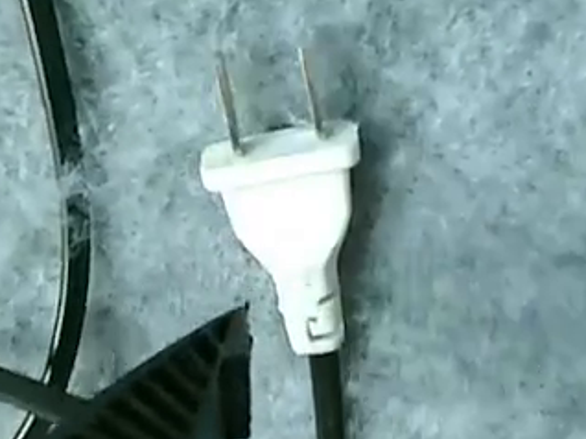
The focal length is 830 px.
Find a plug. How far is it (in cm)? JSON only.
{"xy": [281, 181], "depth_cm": 12.1}
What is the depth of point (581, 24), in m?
0.114
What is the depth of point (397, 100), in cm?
12.1
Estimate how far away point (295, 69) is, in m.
0.119
